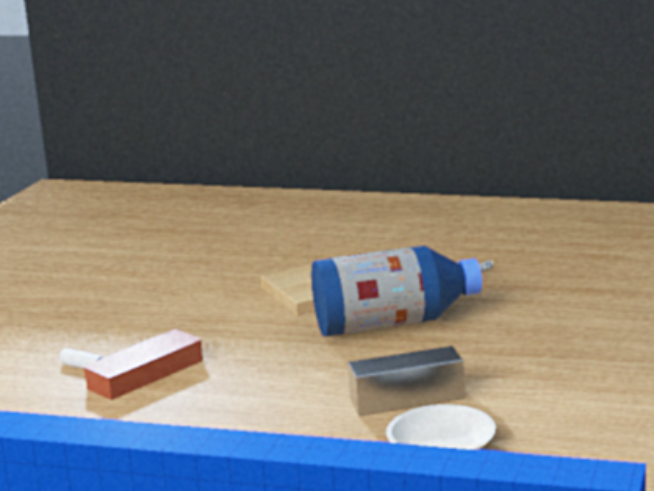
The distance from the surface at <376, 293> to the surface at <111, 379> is 8.7 inches.
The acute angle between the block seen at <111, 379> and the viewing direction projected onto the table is 48 degrees.
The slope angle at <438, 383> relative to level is 90 degrees.
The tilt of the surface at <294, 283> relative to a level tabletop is 0 degrees.
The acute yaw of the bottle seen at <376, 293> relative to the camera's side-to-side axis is 12 degrees.
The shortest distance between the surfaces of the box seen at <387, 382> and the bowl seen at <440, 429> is 1.2 inches.
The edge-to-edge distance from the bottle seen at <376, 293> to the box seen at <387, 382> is 3.9 inches.
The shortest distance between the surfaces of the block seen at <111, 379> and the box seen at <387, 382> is 5.9 inches.
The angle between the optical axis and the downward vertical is 70 degrees.
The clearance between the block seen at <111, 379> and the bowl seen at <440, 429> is 8.5 inches.
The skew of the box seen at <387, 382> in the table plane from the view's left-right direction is 11 degrees.
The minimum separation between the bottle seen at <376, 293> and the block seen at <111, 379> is 4.0 inches.
